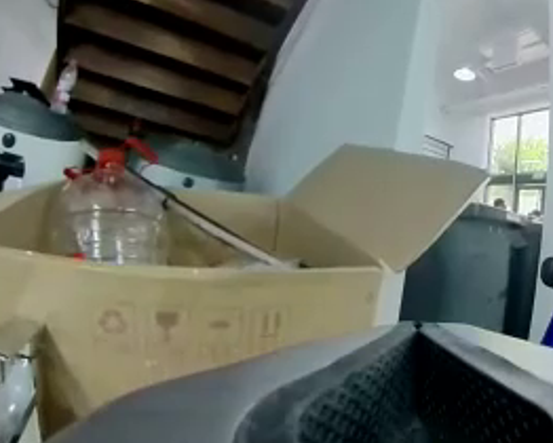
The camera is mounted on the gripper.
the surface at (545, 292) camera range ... 3.2 ft.
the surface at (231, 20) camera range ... 5.4 ft.
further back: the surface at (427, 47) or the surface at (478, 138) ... The surface at (478, 138).
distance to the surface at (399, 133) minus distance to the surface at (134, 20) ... -3.3 ft.
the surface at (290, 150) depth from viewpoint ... 5.1 ft.
